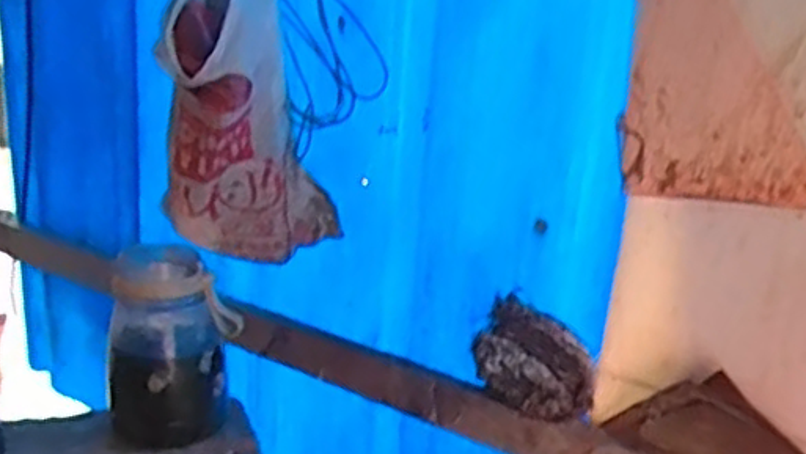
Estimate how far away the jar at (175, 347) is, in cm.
89.3
